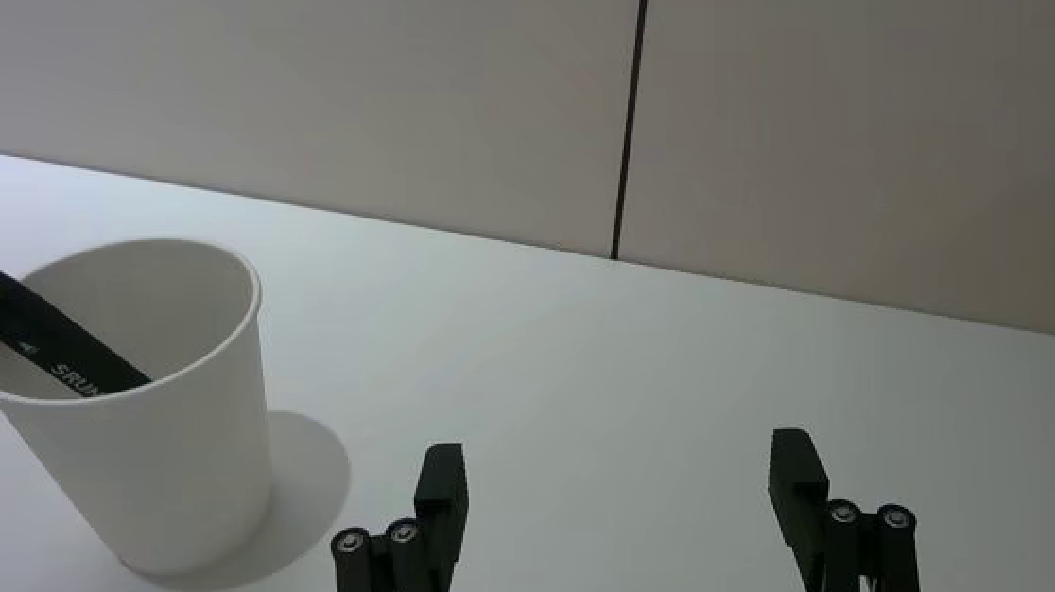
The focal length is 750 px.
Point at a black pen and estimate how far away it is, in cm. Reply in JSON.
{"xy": [34, 326], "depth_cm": 24.9}
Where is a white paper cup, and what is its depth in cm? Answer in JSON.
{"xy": [161, 462], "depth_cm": 25.1}
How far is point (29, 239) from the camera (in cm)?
46.7
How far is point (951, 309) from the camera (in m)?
0.467
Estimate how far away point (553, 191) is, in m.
0.475
